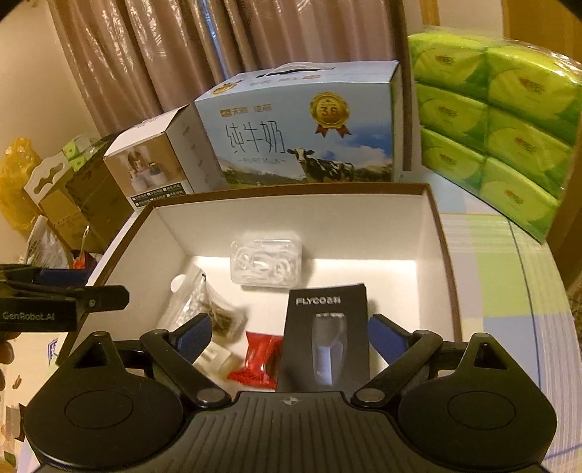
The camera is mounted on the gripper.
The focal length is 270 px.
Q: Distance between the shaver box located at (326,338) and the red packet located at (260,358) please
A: 7.1 centimeters.
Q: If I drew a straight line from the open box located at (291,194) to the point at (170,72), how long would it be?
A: 128.9 centimeters.
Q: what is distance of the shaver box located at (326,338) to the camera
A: 23.1 centimeters.
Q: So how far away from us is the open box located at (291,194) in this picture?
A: 28.0 centimeters.
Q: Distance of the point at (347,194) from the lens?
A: 26.3 centimeters.
